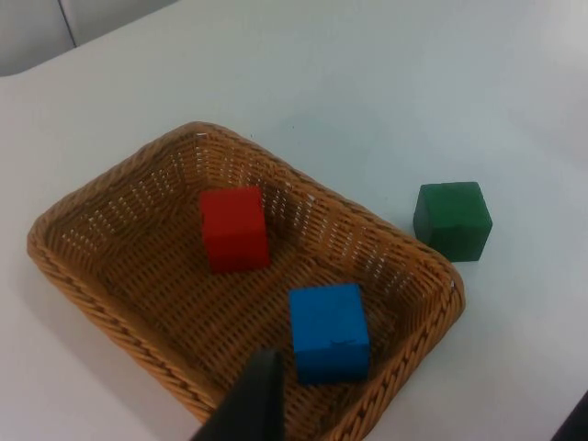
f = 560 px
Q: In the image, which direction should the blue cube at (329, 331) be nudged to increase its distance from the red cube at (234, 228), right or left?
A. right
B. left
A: A. right
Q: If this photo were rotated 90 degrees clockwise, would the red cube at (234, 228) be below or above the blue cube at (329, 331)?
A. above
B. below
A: A. above
